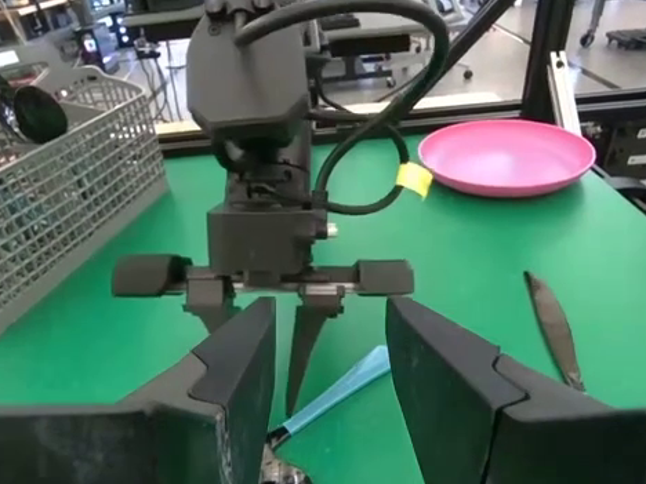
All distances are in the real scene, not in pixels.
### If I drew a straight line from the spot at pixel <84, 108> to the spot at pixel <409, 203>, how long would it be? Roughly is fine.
15 inches

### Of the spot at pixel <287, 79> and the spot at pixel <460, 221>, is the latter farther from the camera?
Yes

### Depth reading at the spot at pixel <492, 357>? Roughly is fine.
3 inches

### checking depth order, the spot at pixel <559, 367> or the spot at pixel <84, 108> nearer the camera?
The spot at pixel <559, 367>

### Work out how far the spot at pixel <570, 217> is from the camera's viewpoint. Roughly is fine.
18 inches

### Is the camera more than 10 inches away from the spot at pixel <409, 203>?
Yes

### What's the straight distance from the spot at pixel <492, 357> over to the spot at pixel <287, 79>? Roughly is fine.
7 inches

